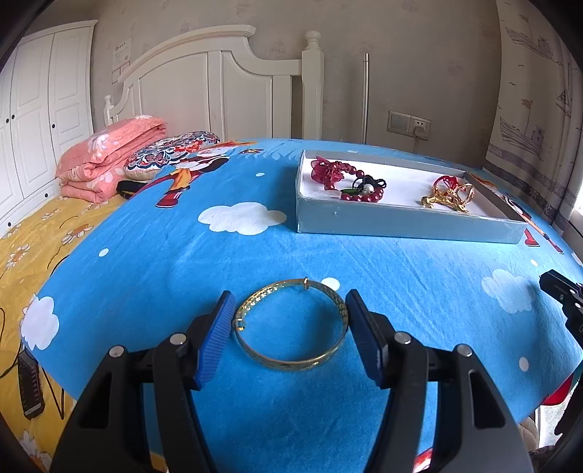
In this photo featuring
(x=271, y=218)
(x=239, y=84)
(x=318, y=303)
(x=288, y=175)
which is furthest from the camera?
(x=239, y=84)

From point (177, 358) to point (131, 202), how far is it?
0.290 meters

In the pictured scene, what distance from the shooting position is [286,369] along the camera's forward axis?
0.098 metres

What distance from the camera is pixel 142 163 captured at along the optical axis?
0.571m

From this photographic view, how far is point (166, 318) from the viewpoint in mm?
120

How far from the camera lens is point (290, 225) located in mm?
207

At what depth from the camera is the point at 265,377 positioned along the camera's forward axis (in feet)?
0.312

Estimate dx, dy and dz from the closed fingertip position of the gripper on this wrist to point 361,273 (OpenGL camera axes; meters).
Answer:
(0.051, 0.011, -0.025)

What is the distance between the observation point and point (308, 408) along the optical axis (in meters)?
0.082

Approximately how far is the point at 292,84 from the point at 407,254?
85.2cm

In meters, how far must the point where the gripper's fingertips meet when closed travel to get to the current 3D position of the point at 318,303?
0.018

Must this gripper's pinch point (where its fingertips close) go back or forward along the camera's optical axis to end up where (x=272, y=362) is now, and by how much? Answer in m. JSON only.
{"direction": "back", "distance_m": 0.033}

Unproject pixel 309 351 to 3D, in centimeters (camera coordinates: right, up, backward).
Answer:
(1.0, -5.9, -10.8)

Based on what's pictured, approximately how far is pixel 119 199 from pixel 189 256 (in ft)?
2.713

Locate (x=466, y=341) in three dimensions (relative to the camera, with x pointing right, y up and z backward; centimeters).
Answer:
(11.1, -6.5, -9.9)

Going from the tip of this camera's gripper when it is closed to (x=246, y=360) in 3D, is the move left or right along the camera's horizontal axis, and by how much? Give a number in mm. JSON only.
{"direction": "left", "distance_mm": 23}

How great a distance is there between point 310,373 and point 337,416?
0.027 m

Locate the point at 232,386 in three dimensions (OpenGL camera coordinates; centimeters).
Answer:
(-2.9, -7.1, -9.0)

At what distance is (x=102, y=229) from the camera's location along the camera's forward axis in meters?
0.206

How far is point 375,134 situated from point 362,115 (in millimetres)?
107

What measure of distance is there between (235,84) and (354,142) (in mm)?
571

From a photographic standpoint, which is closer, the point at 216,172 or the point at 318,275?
the point at 318,275

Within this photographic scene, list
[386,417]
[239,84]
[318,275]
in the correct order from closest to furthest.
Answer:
[386,417] → [318,275] → [239,84]

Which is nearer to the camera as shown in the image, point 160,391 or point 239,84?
point 160,391

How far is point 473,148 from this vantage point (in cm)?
65.0

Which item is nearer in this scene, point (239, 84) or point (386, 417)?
point (386, 417)

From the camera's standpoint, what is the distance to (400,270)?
157mm
